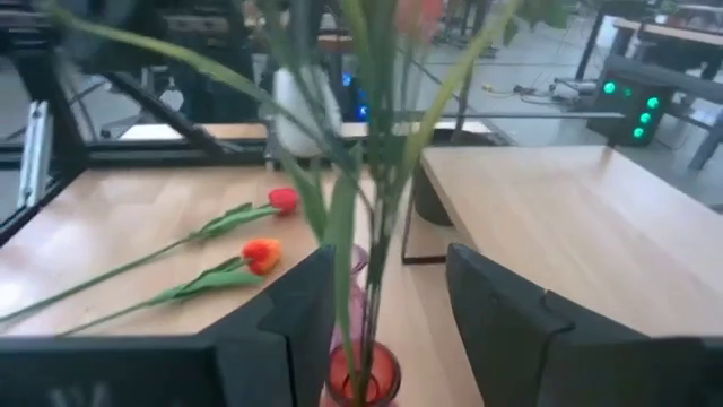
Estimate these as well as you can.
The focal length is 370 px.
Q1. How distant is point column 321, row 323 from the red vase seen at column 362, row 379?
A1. roughly 0.13 m

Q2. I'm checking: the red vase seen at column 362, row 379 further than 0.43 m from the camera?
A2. no

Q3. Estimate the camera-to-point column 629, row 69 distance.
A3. roughly 2.89 m

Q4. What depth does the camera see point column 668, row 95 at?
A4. roughly 2.70 m

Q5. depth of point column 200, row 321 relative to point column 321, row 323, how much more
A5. roughly 0.26 m

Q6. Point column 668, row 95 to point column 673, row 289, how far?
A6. roughly 3.37 m

